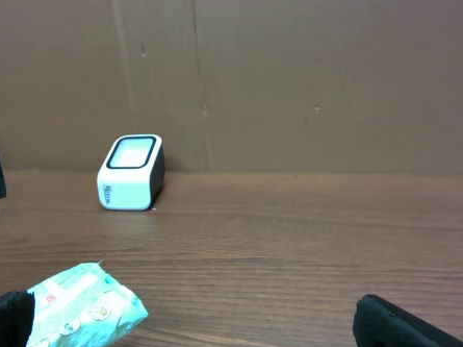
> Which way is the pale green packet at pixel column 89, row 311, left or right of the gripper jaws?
Left
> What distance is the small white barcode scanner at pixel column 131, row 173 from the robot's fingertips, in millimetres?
442 millimetres
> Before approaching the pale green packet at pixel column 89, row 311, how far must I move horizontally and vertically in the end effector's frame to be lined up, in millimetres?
66 millimetres left / 86 millimetres down
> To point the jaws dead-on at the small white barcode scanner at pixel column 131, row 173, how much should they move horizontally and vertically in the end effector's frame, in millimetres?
100 millimetres left / 128 millimetres down
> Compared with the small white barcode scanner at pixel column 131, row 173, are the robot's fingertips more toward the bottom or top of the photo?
Bottom
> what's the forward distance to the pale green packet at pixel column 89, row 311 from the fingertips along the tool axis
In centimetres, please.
8.6 centimetres
